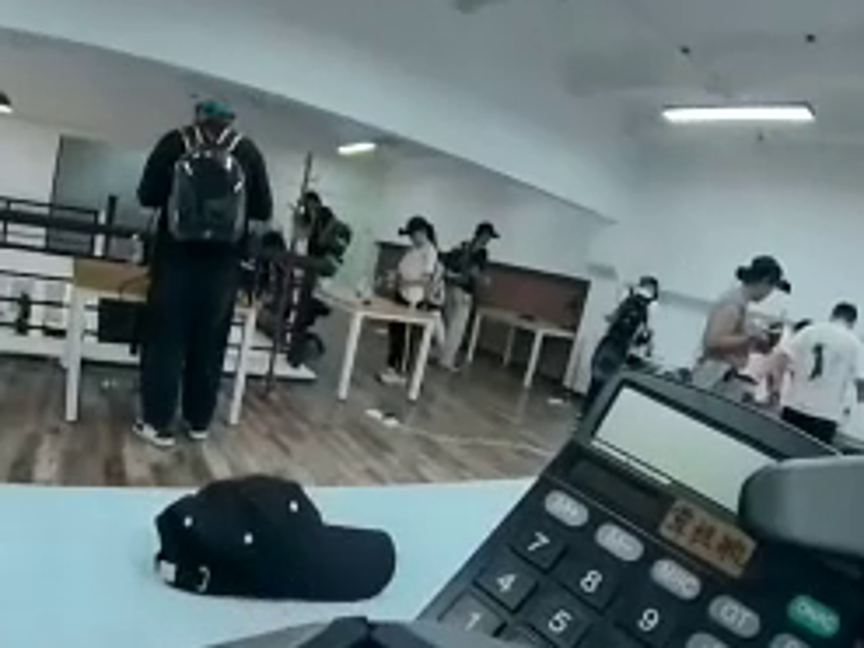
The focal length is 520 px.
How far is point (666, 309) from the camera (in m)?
4.918
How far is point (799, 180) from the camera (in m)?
3.866
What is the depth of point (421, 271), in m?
4.666
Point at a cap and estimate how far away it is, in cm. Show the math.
Position in the image: (271, 537)
Edges: (274, 474), (274, 600)
Size in the image = 600 - 474 = 126 px
Real size ≈ 13.9 cm
Depth = focal length * real size / size in the image = 520 * 13.9 / 126 = 57.4 cm
